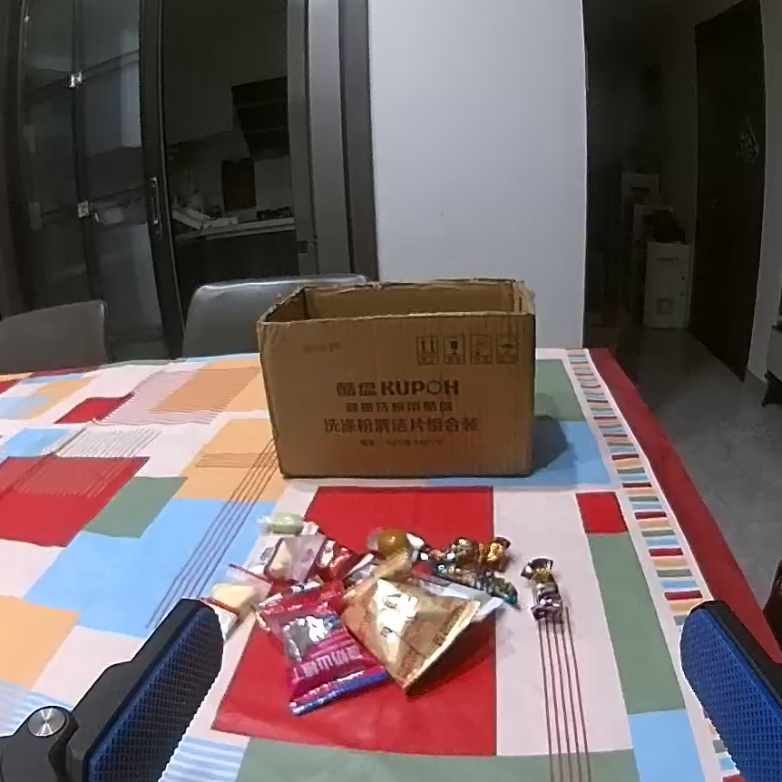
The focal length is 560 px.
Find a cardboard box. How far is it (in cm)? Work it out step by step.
Location: (386, 378)
Edges: (264, 381), (533, 376)
Apparent size = √((533 - 264)² + (381 - 376)²) = 269 px
True size ≈ 23.1 cm
Distance = focal length × true size / apparent size = 560 × 23.1 / 269 = 48.1 cm
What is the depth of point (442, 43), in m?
1.262
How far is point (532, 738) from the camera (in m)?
0.262
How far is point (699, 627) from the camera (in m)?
0.099
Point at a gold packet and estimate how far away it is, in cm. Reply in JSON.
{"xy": [405, 624], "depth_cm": 30.8}
